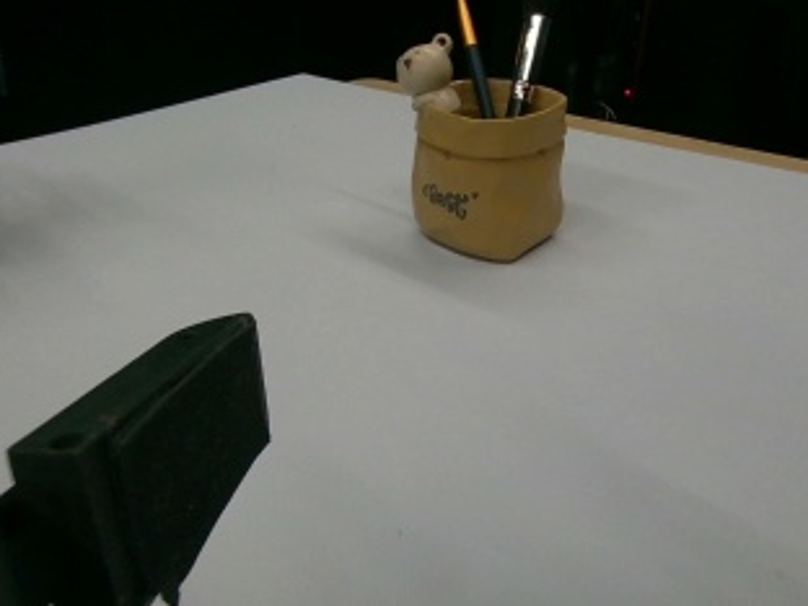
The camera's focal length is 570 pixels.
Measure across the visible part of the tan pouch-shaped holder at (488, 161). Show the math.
Real size ≈ 7.6 cm
Opposite edges: (413, 167), (557, 175)
Size in pixels = √((557 − 413)² + (175 − 167)²) = 144 px
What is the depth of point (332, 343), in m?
0.25
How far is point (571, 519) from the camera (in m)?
0.17
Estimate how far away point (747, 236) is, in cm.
32.1
